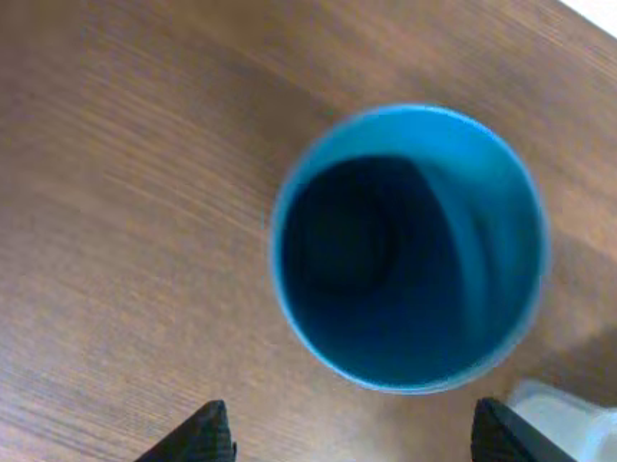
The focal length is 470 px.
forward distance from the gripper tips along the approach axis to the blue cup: 7.3 inches.
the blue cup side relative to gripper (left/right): Right.
